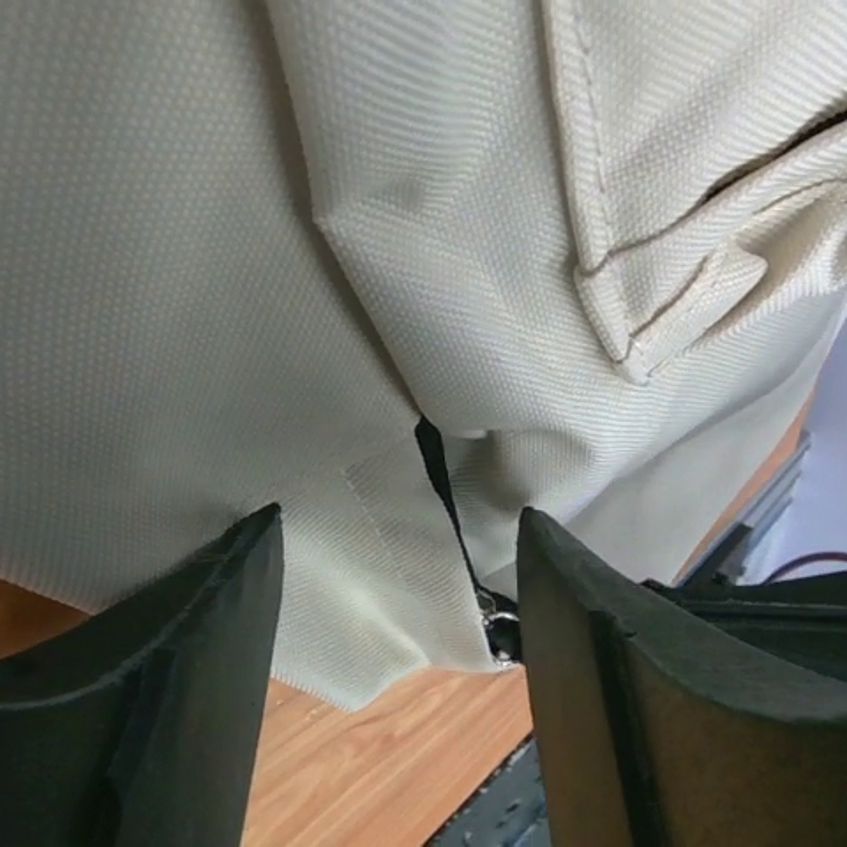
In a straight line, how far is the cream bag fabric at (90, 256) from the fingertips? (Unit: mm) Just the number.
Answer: 79
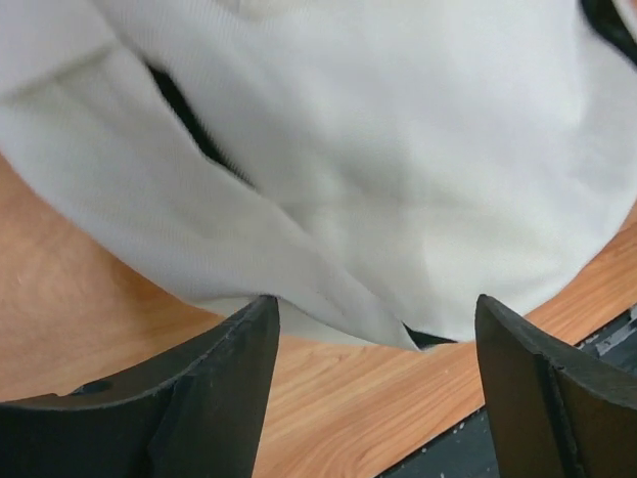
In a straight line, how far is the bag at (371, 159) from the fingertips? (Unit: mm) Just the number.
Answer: 64
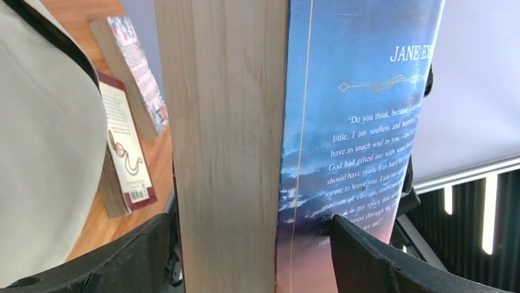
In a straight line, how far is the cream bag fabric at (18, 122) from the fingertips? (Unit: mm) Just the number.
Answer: 239
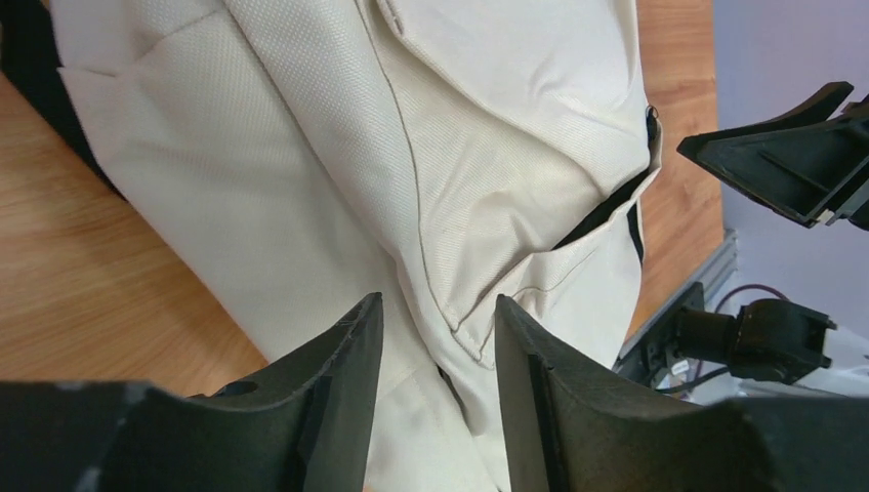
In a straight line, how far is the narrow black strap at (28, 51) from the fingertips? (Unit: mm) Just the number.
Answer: 169
